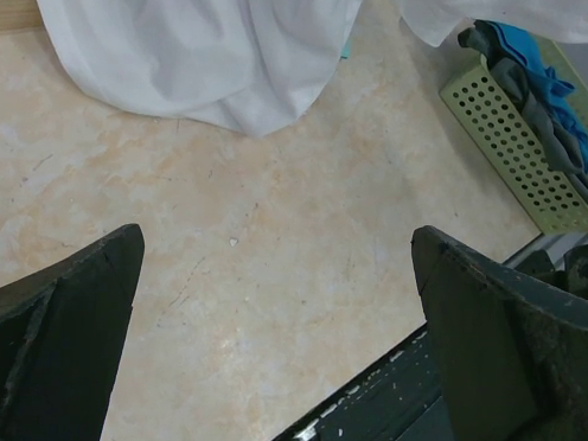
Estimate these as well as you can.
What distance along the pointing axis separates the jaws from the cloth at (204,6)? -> Approximately 0.261m.
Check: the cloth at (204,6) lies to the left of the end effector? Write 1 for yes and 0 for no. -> 1
